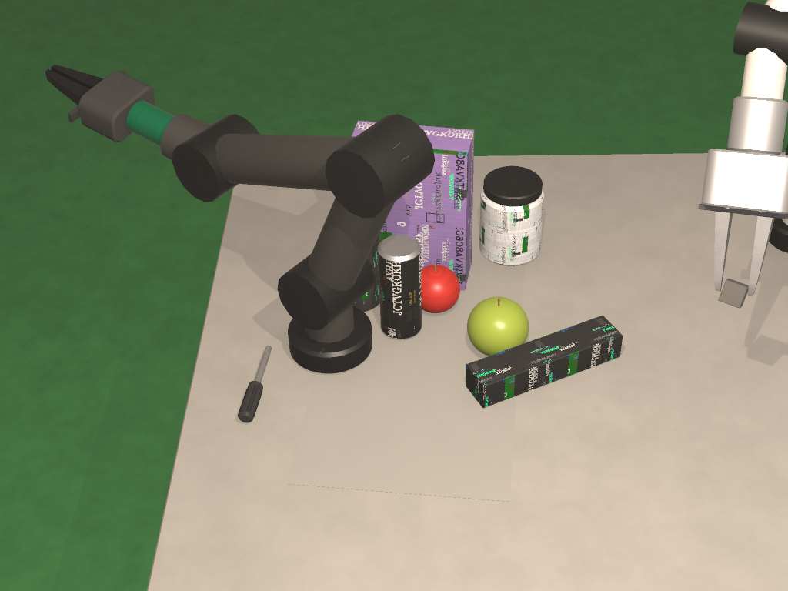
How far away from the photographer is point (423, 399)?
142.4 centimetres

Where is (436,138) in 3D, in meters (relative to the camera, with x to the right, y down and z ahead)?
(0.054, -0.196, 1.475)

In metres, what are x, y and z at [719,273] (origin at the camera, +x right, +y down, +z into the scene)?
(0.363, -0.024, 1.315)

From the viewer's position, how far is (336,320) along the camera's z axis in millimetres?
1435

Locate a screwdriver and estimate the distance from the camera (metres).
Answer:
[254,391], 1.415 metres

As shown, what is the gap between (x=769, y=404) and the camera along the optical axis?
1403 millimetres

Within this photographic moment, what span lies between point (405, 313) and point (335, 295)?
0.122 m

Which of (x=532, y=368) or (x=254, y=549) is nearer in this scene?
(x=254, y=549)

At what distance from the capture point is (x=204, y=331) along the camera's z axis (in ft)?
5.024

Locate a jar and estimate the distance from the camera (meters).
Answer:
[511,215], 1.559 meters

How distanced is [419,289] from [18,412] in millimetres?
1362

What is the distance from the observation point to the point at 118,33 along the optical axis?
3858 mm

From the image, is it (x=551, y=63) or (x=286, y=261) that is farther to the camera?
(x=551, y=63)

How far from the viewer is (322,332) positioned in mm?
1445

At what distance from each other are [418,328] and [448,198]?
0.170 metres

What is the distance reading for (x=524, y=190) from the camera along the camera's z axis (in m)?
1.558

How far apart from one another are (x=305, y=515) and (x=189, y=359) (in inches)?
54.79

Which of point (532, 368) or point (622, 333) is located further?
point (622, 333)

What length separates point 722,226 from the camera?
4.277ft
